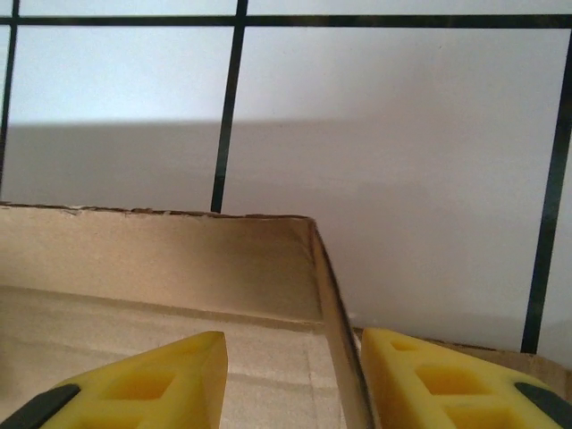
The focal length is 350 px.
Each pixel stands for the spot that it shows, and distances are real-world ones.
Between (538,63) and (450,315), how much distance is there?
0.246 ft

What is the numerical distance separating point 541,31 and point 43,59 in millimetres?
174

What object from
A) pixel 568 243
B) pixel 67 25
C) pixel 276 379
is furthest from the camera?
pixel 67 25

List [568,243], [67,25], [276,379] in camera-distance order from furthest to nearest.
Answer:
[67,25] > [276,379] > [568,243]

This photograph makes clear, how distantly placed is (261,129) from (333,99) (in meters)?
0.03

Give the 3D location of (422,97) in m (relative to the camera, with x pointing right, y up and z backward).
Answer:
(0.041, 0.036, -0.105)

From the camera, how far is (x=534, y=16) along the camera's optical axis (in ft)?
0.32

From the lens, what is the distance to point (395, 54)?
0.350 feet

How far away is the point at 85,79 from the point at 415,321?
147mm

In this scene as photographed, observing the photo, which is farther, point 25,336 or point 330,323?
point 25,336

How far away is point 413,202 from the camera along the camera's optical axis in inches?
4.16

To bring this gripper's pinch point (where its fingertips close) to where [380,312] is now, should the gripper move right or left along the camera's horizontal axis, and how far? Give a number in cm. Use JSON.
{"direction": "right", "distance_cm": 2.7}

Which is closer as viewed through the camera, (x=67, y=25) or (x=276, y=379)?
(x=276, y=379)

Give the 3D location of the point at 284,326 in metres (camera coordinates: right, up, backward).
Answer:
(0.000, -0.035, -0.115)

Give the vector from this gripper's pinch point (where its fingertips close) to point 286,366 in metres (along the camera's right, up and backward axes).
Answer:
(-0.002, -0.014, -0.022)

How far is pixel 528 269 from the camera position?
3.86 inches

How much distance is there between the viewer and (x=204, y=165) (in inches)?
4.83

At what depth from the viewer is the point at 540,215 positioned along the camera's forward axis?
0.319 ft

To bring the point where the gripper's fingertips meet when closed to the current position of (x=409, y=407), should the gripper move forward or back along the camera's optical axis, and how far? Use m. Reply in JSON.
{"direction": "back", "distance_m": 0.034}

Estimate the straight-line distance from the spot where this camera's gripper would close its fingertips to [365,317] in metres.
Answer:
0.03

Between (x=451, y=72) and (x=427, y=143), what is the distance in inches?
0.85

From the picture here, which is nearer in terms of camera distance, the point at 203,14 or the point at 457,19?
the point at 457,19

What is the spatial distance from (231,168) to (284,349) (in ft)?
0.20

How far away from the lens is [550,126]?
97mm

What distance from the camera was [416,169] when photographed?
10.5 cm

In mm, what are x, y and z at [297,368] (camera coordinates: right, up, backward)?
(4, -49, -114)

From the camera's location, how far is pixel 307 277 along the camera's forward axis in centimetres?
11.2
